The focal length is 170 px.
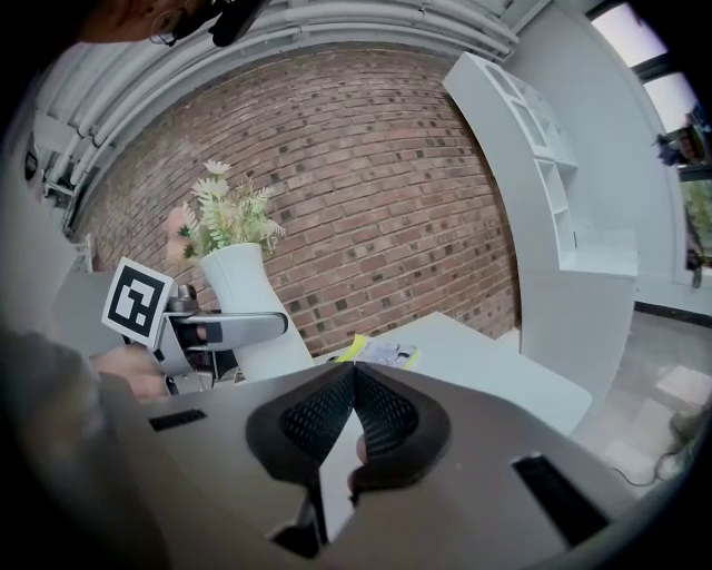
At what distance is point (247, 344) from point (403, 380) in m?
0.145

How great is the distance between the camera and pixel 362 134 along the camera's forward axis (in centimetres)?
59.9

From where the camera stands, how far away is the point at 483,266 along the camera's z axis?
740mm

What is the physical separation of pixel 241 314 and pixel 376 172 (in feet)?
2.375

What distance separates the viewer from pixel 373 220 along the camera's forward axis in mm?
650

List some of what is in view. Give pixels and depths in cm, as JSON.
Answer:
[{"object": "vase", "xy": [250, 301], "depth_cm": 16.1}]

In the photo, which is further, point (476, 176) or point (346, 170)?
point (476, 176)

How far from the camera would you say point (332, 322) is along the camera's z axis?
67.2cm

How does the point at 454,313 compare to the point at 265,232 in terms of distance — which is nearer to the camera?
the point at 265,232

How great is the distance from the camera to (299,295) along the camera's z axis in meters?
0.645

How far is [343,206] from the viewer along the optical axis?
0.629 meters

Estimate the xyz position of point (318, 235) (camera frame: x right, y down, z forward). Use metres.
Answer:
(-0.152, -0.187, 0.630)

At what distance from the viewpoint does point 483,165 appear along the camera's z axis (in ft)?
2.247

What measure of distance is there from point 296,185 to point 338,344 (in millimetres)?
681

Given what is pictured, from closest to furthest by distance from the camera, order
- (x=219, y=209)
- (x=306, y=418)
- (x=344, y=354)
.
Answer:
(x=306, y=418) < (x=219, y=209) < (x=344, y=354)

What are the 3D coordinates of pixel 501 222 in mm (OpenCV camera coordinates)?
(795, -340, 731)

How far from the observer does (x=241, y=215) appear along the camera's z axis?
163 millimetres

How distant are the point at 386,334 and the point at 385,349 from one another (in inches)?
5.38
